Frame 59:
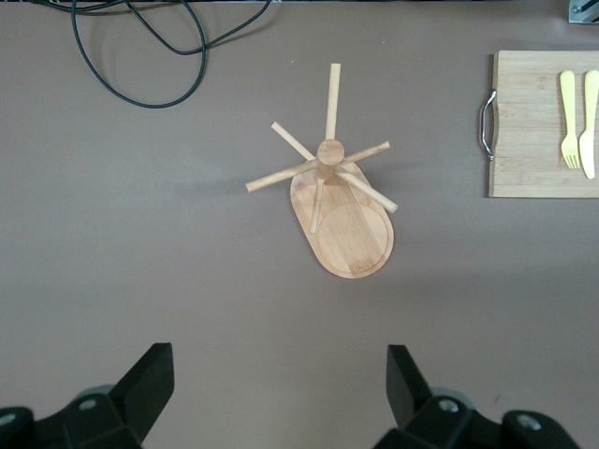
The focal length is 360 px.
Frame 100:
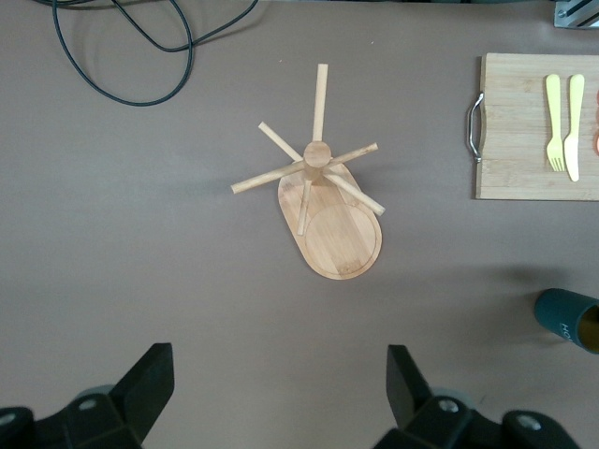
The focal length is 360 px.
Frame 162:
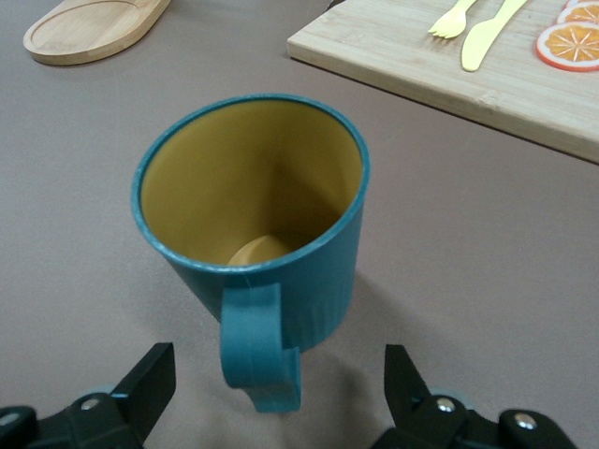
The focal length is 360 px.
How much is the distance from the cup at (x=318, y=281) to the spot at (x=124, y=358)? about 129 millimeters
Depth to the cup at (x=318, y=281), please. about 119 millimeters
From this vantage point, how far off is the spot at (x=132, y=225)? about 240 millimeters
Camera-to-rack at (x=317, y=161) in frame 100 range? about 323 millimeters
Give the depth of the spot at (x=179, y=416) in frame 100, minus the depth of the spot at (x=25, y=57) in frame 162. 242 millimeters
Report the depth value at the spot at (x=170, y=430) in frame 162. about 166 millimeters
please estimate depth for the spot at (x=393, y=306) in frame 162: about 192 millimeters
